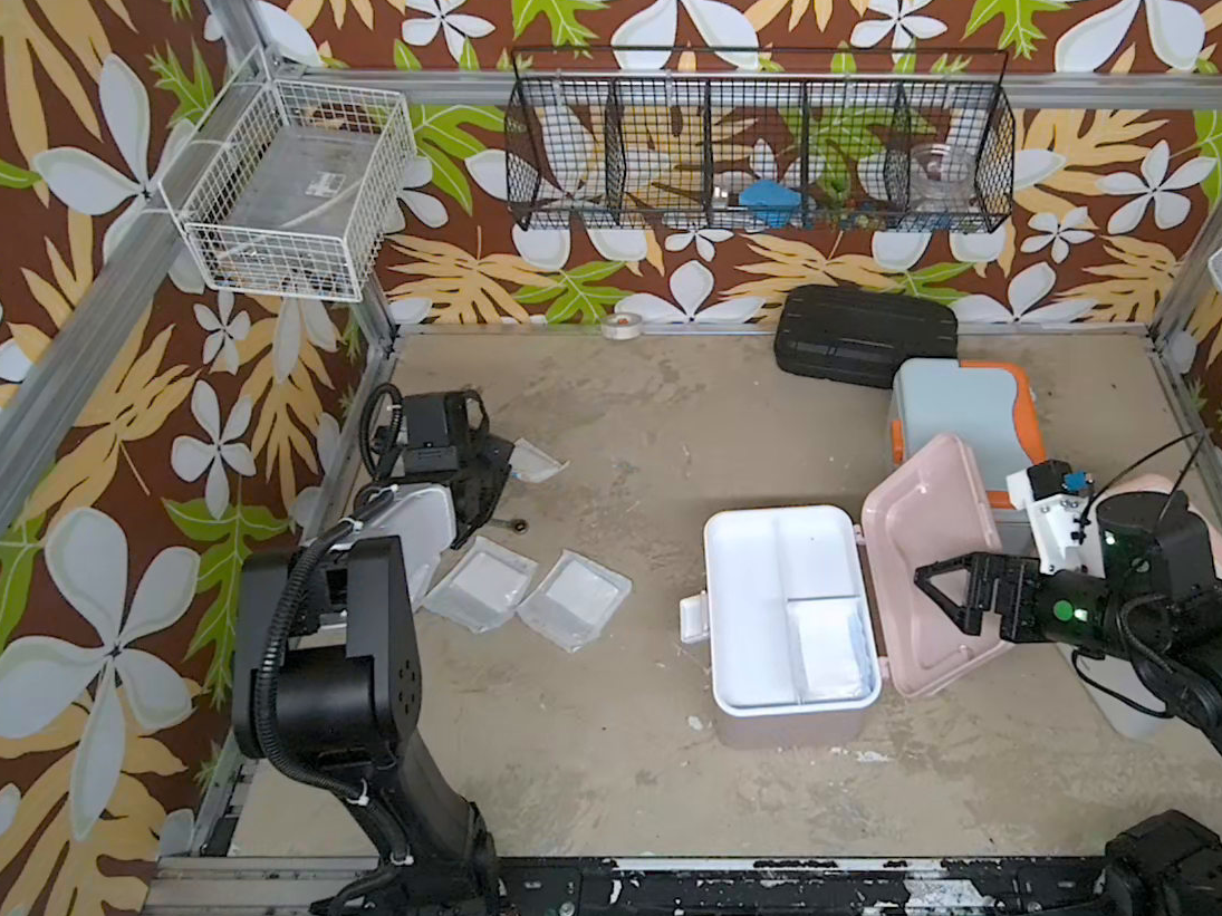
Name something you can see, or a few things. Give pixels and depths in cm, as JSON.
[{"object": "blue item in black basket", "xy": [772, 202], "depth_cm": 96.2}, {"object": "black hard case", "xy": [835, 333], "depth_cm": 114.3}, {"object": "white wire basket", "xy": [282, 200], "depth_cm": 85.6}]
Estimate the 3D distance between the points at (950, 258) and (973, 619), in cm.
67.2
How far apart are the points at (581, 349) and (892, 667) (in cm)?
67.6
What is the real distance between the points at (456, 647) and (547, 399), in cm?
37.0
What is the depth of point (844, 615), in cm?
83.3
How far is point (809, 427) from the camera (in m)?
1.139
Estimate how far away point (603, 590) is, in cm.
95.9
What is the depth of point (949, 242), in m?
1.156
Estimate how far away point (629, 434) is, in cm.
112.2
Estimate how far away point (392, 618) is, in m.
0.504
